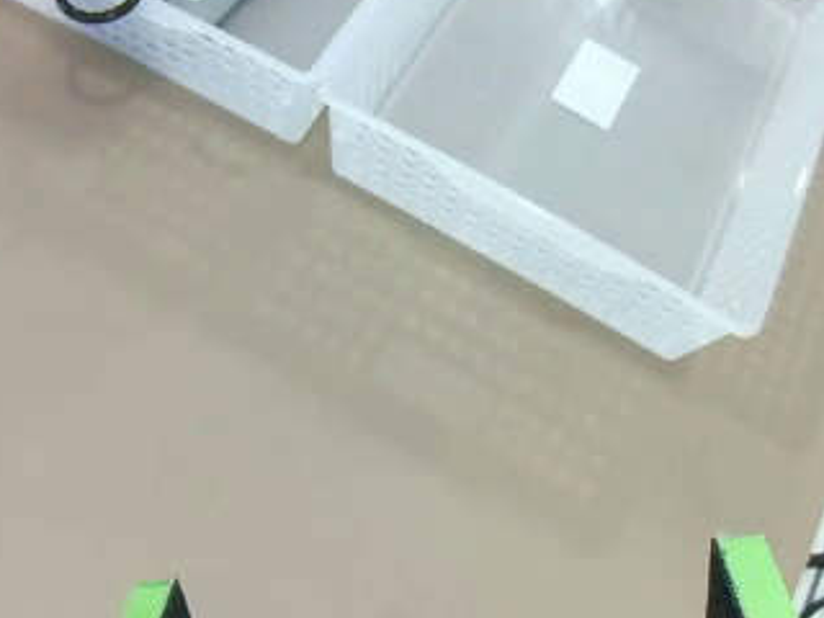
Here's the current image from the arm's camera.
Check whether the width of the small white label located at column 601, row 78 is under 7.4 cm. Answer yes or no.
yes

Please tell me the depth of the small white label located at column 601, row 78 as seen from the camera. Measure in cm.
49.0 cm

